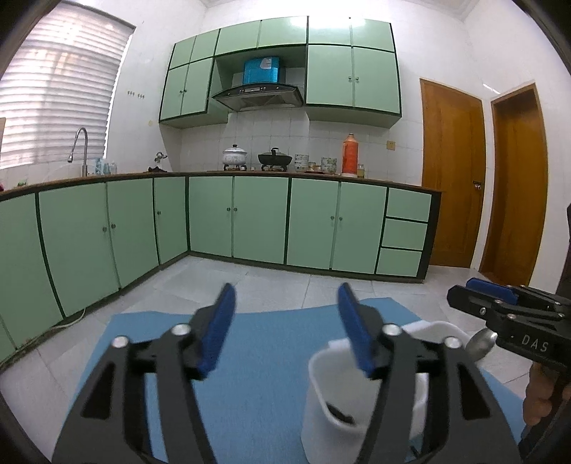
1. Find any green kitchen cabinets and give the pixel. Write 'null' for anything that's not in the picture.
<257, 218>
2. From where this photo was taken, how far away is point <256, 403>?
0.19m
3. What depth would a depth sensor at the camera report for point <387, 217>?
1.53m
